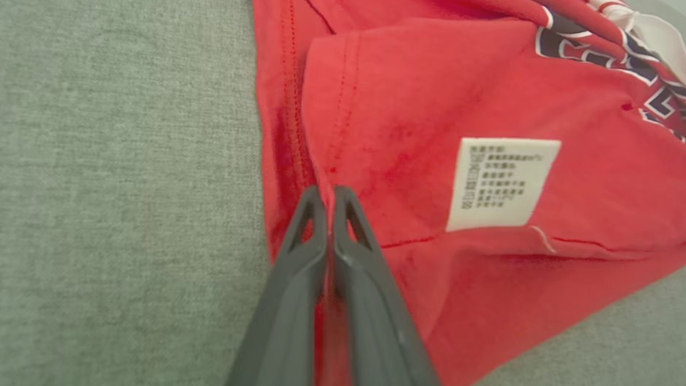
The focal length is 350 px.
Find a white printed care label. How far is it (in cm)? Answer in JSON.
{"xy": [505, 165], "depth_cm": 10.3}
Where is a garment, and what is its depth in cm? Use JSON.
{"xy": [449, 47], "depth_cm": 15.3}
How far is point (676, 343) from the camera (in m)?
0.161
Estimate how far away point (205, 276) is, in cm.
10.5
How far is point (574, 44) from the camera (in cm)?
19.7
